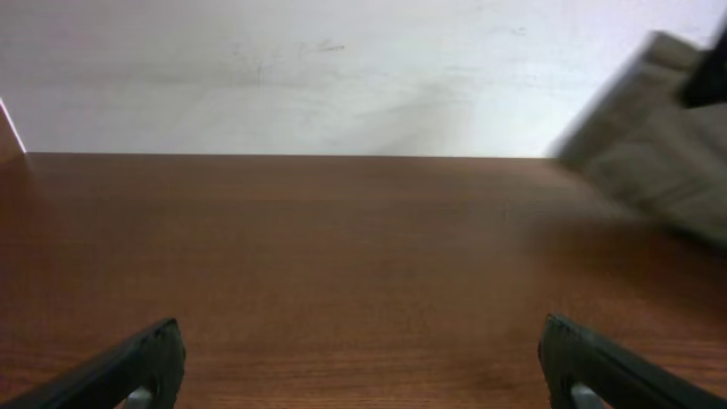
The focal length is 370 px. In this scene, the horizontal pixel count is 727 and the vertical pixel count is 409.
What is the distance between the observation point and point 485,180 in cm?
56.4

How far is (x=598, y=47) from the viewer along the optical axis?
55.0cm

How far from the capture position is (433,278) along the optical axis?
0.368m

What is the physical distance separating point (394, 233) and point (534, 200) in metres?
0.218

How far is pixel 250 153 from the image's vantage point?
629 mm

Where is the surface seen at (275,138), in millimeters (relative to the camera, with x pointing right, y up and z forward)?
(-150, 113, 616)

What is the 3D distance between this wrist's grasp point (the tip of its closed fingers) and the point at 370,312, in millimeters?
240

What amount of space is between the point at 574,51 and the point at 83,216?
2.351 feet

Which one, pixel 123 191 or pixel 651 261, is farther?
pixel 123 191

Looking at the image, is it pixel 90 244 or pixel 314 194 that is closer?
pixel 90 244

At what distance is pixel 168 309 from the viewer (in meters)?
0.324

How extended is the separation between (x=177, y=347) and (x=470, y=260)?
34.1cm

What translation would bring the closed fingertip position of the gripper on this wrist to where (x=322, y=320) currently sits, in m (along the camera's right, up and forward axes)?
(-0.036, -0.066, 0.223)

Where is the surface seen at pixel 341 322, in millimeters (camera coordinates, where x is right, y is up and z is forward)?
(-21, -100, 317)

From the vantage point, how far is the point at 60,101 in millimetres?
580

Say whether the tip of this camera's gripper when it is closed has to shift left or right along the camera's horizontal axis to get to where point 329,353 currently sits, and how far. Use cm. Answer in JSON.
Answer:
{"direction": "left", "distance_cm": 2.7}

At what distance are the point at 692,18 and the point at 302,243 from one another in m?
0.642

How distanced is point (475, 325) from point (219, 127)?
0.498 metres

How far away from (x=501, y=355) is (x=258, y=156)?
48.5cm

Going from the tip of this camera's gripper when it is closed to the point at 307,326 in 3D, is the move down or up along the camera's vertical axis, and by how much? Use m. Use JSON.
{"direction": "down", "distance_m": 0.069}

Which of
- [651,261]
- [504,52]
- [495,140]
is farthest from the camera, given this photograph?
[495,140]

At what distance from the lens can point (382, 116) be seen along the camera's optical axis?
60.0 centimetres

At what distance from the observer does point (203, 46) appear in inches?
21.32

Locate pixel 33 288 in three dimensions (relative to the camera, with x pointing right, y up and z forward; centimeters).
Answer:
(-31.2, -7.8, 34.3)

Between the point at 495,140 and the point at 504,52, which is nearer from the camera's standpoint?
the point at 504,52

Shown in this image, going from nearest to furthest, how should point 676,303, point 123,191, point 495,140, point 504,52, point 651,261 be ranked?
point 676,303
point 651,261
point 123,191
point 504,52
point 495,140

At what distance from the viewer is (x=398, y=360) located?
0.285 m
